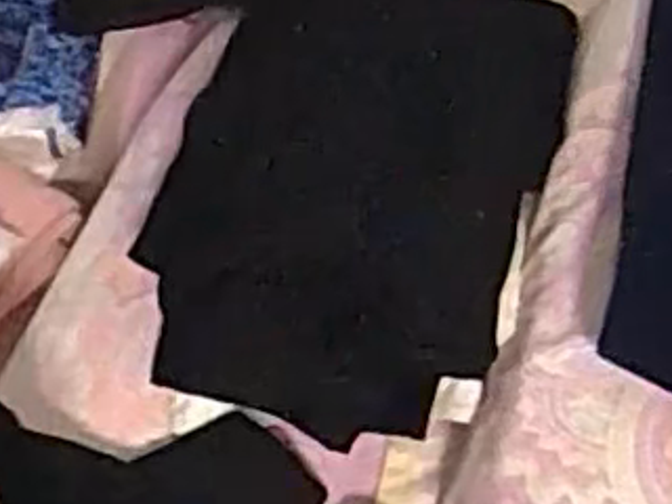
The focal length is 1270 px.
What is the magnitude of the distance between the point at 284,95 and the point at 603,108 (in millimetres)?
145

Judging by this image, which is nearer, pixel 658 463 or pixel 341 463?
pixel 658 463

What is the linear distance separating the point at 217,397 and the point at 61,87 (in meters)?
0.25

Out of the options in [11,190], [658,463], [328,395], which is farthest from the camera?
[11,190]

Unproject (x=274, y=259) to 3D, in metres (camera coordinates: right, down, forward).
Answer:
(-0.027, 0.003, 0.560)

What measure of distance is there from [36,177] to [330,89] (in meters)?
0.22

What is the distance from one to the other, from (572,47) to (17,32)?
13.72 inches

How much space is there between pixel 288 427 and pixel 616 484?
0.15 meters

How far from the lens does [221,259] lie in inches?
22.08

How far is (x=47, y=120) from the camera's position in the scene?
71.7 cm

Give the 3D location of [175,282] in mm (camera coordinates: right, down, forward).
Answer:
(-70, 13, 560)

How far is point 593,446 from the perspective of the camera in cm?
49.3

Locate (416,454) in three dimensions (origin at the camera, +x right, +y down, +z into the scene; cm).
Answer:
(3.5, 8.7, 56.0)

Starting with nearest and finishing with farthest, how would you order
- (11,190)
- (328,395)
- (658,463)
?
1. (658,463)
2. (328,395)
3. (11,190)

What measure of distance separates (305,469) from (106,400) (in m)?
0.09

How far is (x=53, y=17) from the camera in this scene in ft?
2.46

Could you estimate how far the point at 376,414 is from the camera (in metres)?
0.55

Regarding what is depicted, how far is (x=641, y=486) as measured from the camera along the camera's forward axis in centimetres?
48.4

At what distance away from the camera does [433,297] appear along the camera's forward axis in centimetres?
55.1

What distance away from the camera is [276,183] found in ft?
1.85

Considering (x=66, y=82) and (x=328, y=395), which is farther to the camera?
(x=66, y=82)

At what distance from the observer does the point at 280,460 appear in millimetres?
557
